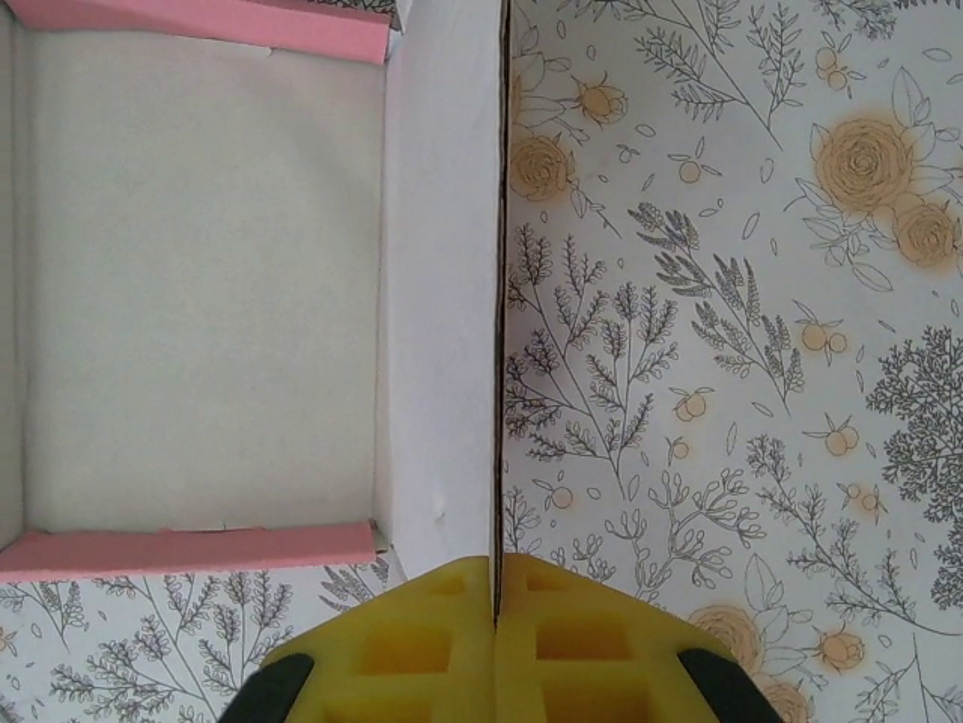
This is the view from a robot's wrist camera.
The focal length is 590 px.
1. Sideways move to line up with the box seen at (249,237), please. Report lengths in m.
left by 0.097 m
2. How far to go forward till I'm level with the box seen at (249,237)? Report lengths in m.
roughly 0.171 m
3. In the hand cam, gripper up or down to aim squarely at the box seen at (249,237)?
up
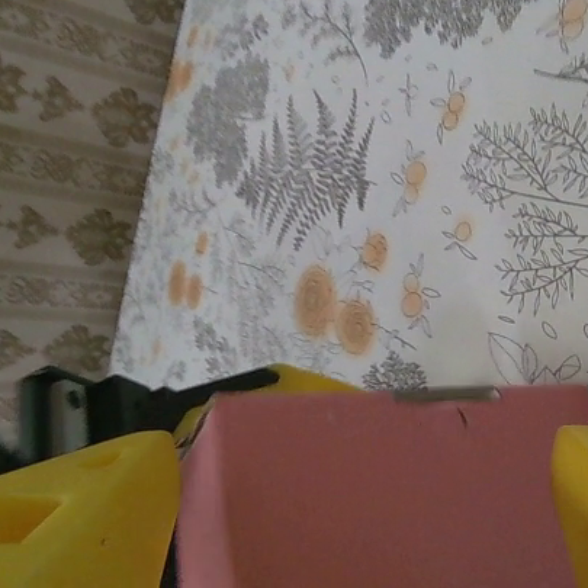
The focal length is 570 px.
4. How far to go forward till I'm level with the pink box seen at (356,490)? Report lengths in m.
roughly 0.013 m
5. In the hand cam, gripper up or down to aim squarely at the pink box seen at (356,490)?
down
